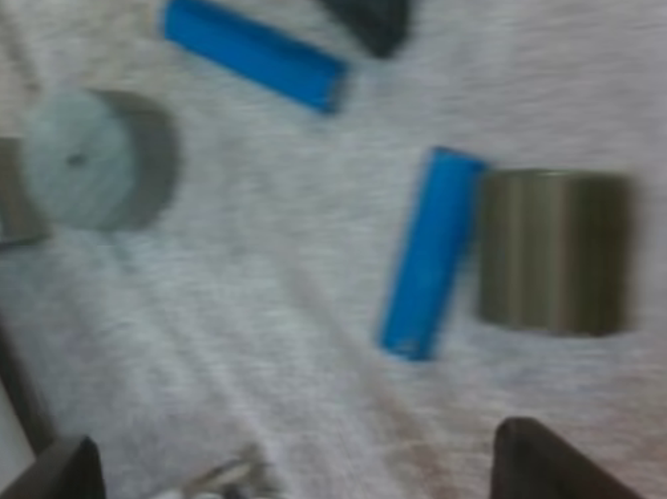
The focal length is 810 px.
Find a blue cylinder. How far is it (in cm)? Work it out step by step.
Position in the image: (263, 55)
Edges: (242, 76), (265, 25)
Span in the image = √((265 - 242)² + (76 - 25)²) = 56 px
True span ≈ 1.7 cm
Distance from the camera = focal length × true span / span in the image = 810 × 1.7 / 56 = 24.6 cm
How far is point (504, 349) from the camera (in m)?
0.245
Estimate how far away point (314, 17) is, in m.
0.261
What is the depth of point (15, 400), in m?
0.344
